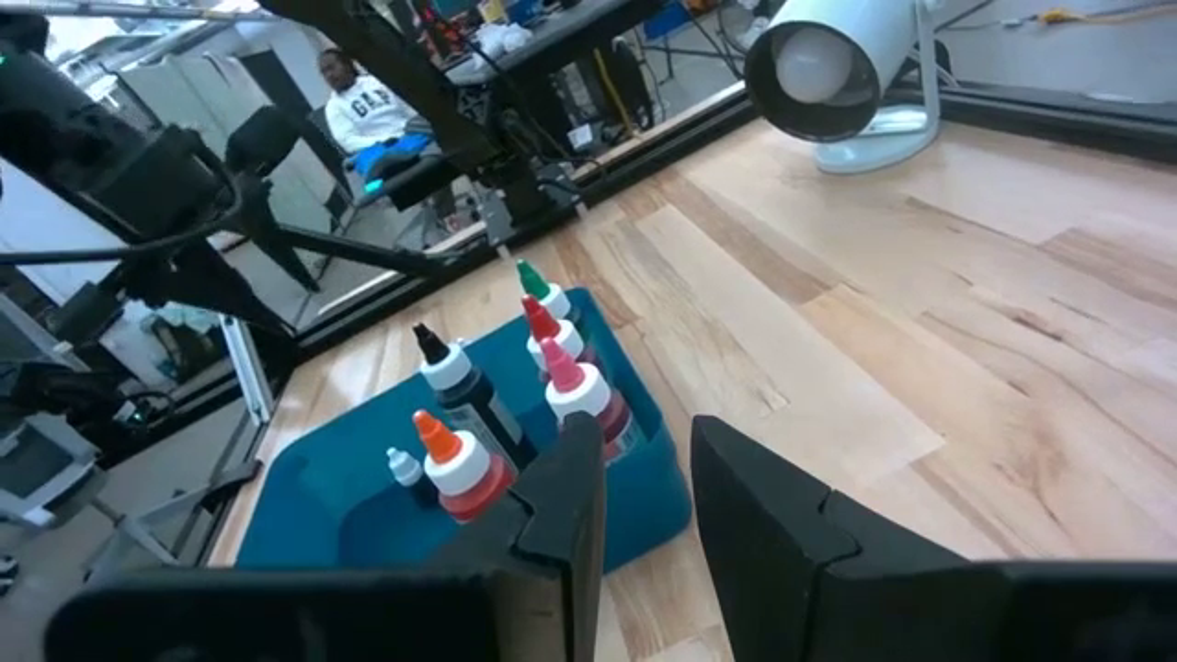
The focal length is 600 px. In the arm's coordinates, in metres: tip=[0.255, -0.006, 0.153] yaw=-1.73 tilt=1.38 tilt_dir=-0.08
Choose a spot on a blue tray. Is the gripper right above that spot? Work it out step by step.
Blue tray: at (337, 515)
Spot straight below the gripper: below the image
Error right in the image ≈ -0.279 m
Error up in the image ≈ 0.209 m
Image right, in the arm's axes = (cos(yaw), sin(yaw)) = (cos(-1.73), sin(-1.73)) = (-0.159, -0.987)
Image up, in the arm's axes = (-sin(yaw), cos(yaw)) = (0.987, -0.159)
Move = error right × image right + error up × image up = -0.279 × (-0.159, -0.987) + 0.209 × (0.987, -0.159) = (0.251, 0.242) m
Target = tip + move = (0.255, -0.006) + (0.251, 0.242) = (0.506, 0.236) m
Length of the move = √(0.251² + 0.242²) = 0.349 m
Lined up (within 0.02 m)? 0.349 ≥ 0.02, so no
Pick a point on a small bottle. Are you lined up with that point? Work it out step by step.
Small bottle: at (578, 392)
Spot straight below the gripper: below the image
Error right in the image ≈ -0.047 m
Error up in the image ≈ 0.125 m
Image right, in the arm's axes = (cos(yaw), sin(yaw)) = (cos(-1.73), sin(-1.73)) = (-0.159, -0.987)
Image up, in the arm's axes = (-sin(yaw), cos(yaw)) = (0.987, -0.159)
Move = error right × image right + error up × image up = -0.047 × (-0.159, -0.987) + 0.125 × (0.987, -0.159) = (0.131, 0.027) m
Target = tip + move = (0.255, -0.006) + (0.131, 0.027) = (0.386, 0.021) m
Length of the move = √(0.131² + 0.027²) = 0.134 m
Lined up (within 0.02 m)? 0.134 ≥ 0.02, so no
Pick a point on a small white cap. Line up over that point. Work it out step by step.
Small white cap: at (455, 477)
Spot straight below the gripper: below the image
Error right in the image ≈ -0.109 m
Error up in the image ≈ 0.105 m
Image right, in the arm's axes = (cos(yaw), sin(yaw)) = (cos(-1.73), sin(-1.73)) = (-0.159, -0.987)
Image up, in the arm's axes = (-sin(yaw), cos(yaw)) = (0.987, -0.159)
Move = error right × image right + error up × image up = -0.109 × (-0.159, -0.987) + 0.105 × (0.987, -0.159) = (0.121, 0.091) m
Target = tip + move = (0.255, -0.006) + (0.121, 0.091) = (0.376, 0.085) m
Length of the move = √(0.121² + 0.091²) = 0.151 m
Lined up already (within 0.02 m)? 0.151 ≥ 0.02, so no
